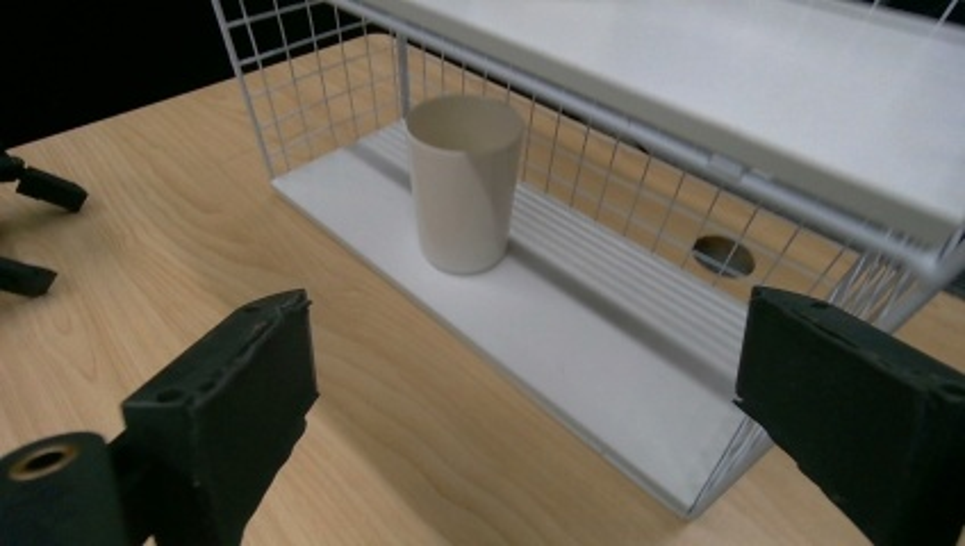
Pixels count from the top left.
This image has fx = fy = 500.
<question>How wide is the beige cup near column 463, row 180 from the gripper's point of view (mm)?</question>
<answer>Around 65 mm.</answer>
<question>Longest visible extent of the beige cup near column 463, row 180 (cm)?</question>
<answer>Around 11.9 cm.</answer>
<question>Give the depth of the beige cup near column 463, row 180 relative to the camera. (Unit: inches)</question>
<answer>Around 11.3 in.</answer>
